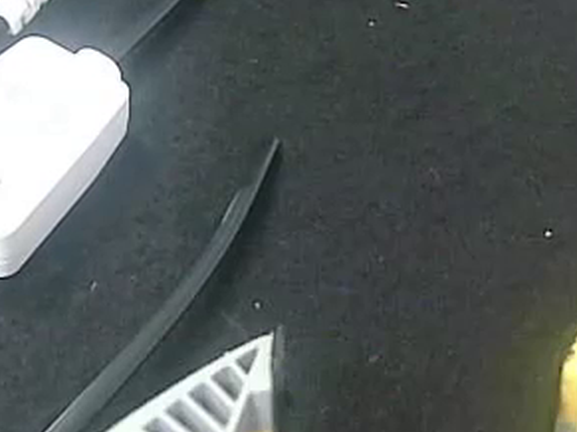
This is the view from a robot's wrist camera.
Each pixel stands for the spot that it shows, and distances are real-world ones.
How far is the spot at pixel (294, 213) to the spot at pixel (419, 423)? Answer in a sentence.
The actual distance between the spot at pixel (294, 213) and the spot at pixel (419, 423) is close to 5.7 cm.
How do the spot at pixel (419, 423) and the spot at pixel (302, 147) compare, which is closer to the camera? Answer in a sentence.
Looking at the spot at pixel (419, 423) and the spot at pixel (302, 147), the camera sits closer to the spot at pixel (419, 423).
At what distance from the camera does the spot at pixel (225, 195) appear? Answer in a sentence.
Along the camera's viewing axis, the spot at pixel (225, 195) is 21.6 cm out.
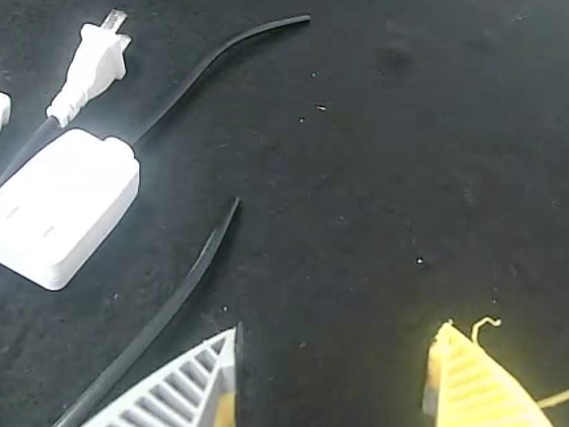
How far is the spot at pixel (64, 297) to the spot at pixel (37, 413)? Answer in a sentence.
The actual distance between the spot at pixel (64, 297) and the spot at pixel (37, 413) is close to 3.6 cm.
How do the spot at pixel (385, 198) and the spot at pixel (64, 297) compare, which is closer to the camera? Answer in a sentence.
Looking at the spot at pixel (385, 198) and the spot at pixel (64, 297), the camera sits closer to the spot at pixel (64, 297).
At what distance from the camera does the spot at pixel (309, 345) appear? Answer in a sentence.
Along the camera's viewing axis, the spot at pixel (309, 345) is 20.1 cm out.
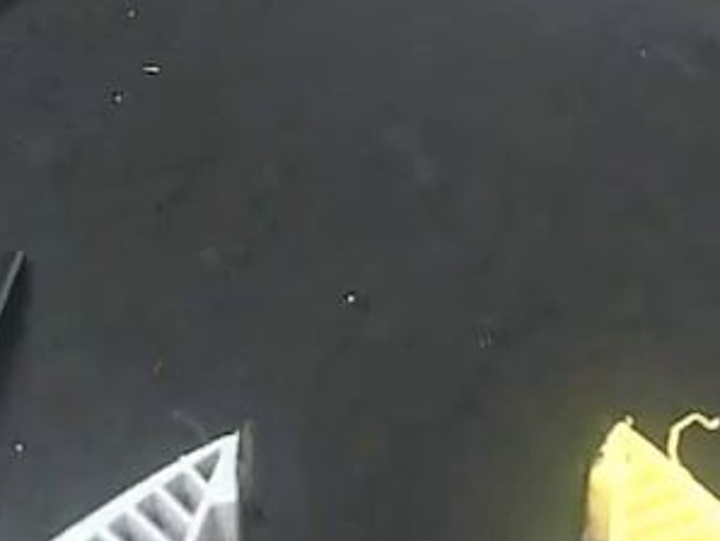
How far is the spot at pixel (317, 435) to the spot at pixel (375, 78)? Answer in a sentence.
The actual distance between the spot at pixel (317, 435) and the spot at pixel (375, 78) is close to 10.7 cm.
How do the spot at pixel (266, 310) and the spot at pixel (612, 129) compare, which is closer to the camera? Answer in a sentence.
Looking at the spot at pixel (266, 310) and the spot at pixel (612, 129), the camera sits closer to the spot at pixel (266, 310).
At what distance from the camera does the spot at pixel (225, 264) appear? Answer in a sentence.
Along the camera's viewing axis, the spot at pixel (225, 264) is 24.7 cm out.
